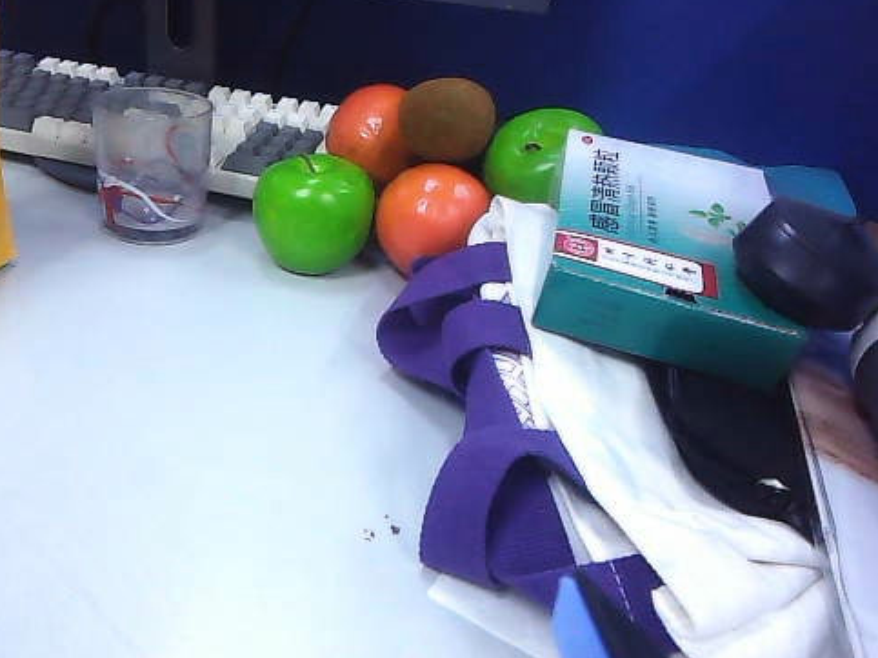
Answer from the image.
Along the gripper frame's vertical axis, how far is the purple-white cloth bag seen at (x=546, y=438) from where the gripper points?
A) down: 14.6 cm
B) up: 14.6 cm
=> A) down: 14.6 cm
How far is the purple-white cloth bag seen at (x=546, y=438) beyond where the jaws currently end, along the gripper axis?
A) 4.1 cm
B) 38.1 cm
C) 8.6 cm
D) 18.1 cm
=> D) 18.1 cm
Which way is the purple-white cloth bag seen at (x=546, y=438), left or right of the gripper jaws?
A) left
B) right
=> B) right
